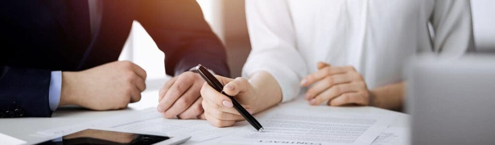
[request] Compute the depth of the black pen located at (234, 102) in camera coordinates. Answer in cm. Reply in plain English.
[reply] 98.3 cm.
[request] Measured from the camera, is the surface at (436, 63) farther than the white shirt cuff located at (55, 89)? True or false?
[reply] false
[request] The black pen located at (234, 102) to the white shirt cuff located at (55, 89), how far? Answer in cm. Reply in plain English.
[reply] It comes to 31.5 cm.
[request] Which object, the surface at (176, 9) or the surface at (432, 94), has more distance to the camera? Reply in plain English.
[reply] The surface at (176, 9) is the farther one.
